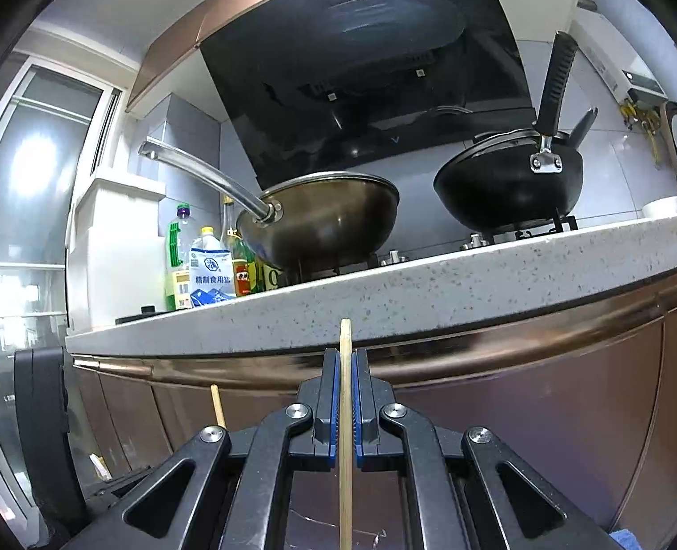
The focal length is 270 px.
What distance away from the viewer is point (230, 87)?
61.1 cm

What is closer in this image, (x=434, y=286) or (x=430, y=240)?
(x=434, y=286)

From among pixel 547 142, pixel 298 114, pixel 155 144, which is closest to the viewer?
pixel 155 144

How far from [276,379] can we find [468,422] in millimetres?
151

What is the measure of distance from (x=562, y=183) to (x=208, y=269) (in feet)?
2.31

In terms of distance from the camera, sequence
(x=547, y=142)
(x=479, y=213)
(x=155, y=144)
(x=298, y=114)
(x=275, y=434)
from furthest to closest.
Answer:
(x=298, y=114), (x=479, y=213), (x=547, y=142), (x=155, y=144), (x=275, y=434)

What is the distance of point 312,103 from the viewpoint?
0.64 m

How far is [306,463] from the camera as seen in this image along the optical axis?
0.06 meters

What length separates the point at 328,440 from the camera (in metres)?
0.07

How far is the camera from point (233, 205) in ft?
2.25

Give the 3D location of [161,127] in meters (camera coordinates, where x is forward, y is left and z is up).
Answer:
(0.700, 0.612, 0.517)

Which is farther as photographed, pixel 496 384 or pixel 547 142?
pixel 547 142

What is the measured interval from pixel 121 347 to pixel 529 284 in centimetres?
47.3

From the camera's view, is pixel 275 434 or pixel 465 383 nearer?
pixel 275 434

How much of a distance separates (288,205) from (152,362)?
11.65 inches

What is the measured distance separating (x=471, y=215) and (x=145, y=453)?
0.71 metres

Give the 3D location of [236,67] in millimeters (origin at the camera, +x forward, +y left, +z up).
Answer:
(552, 282, 570)

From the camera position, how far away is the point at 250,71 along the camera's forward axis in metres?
0.55

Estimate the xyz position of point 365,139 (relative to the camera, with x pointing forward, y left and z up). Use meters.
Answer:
(0.707, -0.075, 0.385)

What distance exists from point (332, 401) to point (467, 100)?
79.9 cm

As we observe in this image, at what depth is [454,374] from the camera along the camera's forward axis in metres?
0.16

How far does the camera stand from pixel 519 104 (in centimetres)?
53.5

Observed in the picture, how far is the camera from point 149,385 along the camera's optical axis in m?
0.28
